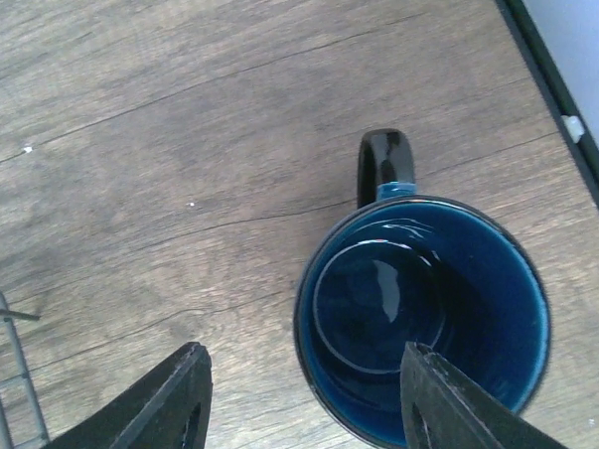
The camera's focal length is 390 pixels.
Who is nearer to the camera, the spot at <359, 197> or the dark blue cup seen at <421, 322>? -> spot at <359, 197>
